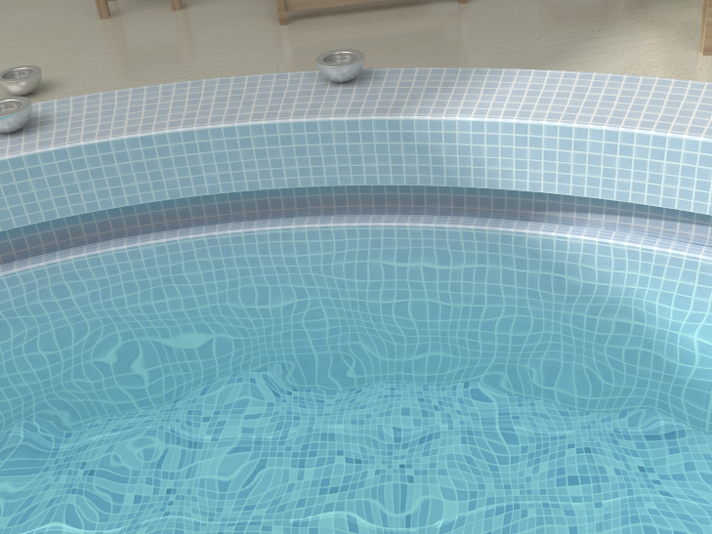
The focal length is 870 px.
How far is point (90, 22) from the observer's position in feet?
11.3

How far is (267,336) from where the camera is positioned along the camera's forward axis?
2090 mm

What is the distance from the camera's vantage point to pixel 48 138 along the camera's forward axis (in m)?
2.34

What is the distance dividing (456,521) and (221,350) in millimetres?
743

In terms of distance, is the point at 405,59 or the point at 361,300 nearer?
the point at 361,300

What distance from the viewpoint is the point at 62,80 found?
2.92m

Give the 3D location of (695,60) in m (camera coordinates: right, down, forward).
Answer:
(1.05, -0.64, 2.62)

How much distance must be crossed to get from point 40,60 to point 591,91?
1949 mm

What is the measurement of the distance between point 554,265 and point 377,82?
0.74 meters

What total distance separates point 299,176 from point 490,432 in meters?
0.97

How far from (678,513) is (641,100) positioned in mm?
1125

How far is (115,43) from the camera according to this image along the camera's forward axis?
3.20m

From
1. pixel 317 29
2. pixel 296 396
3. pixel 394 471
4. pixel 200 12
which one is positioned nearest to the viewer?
pixel 394 471

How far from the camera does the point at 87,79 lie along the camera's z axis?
2.91 meters

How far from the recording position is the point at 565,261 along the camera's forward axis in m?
2.23

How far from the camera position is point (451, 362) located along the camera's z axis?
1.94 m

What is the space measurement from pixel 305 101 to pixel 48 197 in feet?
2.40

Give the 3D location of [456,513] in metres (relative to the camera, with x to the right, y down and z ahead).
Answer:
(0.19, 0.45, 1.59)

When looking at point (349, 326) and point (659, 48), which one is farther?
point (659, 48)

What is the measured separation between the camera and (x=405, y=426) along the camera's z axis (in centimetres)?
179

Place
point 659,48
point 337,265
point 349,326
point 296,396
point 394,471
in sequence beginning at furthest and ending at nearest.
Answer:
point 659,48 > point 337,265 > point 349,326 > point 296,396 > point 394,471

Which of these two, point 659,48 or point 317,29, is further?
point 317,29

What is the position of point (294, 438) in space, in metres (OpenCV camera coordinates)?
(-0.13, 0.35, 1.80)
